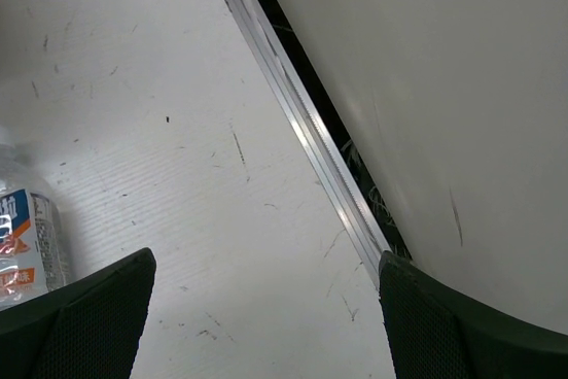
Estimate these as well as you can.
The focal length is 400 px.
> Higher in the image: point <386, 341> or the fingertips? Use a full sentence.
In the image, the fingertips appear higher than point <386, 341>.
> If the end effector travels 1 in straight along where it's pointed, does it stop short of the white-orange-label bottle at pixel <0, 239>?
yes
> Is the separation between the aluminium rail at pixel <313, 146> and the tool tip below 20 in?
yes
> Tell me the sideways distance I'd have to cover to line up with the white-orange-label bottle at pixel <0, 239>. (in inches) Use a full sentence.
The left/right displacement of the white-orange-label bottle at pixel <0, 239> relative to the tool tip is 6.5 in left.
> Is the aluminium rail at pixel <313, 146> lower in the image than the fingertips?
No.
